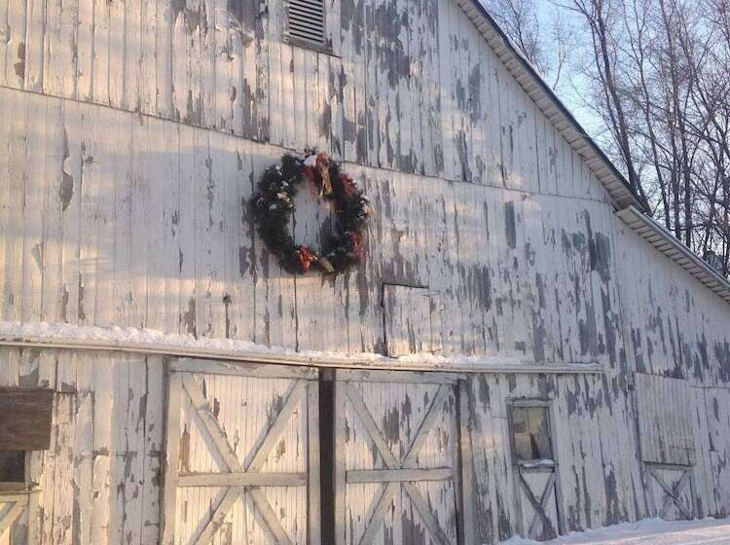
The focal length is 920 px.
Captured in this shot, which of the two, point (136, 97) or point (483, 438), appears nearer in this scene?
point (136, 97)

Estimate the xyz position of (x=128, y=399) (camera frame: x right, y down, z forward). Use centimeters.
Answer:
(-227, 122, 880)

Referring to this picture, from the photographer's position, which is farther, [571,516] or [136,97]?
[571,516]

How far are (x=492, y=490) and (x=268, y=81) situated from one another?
18.2 ft

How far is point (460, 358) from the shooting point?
36.7ft

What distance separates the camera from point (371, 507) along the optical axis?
1010 centimetres

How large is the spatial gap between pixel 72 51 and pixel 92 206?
160 cm

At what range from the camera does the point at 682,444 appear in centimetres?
1319

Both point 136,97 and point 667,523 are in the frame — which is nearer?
point 136,97

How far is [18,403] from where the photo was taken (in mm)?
8133

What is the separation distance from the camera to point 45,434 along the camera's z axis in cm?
820

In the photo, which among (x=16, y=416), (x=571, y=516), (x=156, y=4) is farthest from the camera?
(x=571, y=516)

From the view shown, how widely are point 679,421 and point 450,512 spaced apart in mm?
4440

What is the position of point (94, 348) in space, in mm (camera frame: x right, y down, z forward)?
(-2547, 720, 8633)

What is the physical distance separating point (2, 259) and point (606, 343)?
802cm

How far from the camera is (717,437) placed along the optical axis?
1372 centimetres

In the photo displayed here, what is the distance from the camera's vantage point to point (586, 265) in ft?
41.8

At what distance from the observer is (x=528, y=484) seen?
11.5 m

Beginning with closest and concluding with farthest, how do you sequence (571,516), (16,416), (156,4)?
(16,416) → (156,4) → (571,516)

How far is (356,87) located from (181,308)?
3657mm

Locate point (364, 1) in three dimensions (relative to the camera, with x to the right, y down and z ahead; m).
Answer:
(-0.01, -3.39, 11.46)

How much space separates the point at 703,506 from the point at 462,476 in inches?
177

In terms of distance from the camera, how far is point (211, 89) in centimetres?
998
